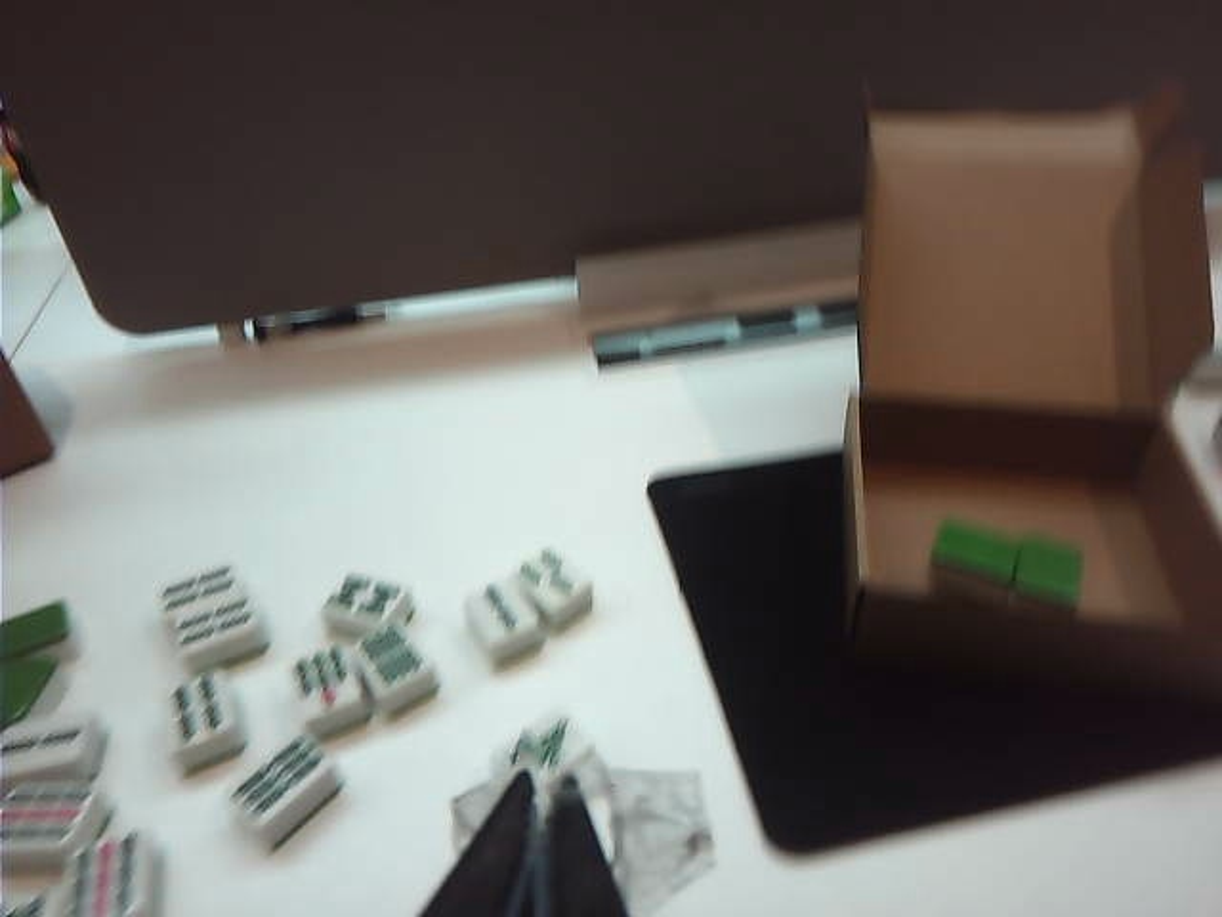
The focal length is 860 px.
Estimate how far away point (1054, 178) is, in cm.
63.4
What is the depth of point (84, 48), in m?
0.65
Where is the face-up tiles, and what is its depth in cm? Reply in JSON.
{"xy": [396, 663], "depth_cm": 48.1}
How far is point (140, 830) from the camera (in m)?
0.43
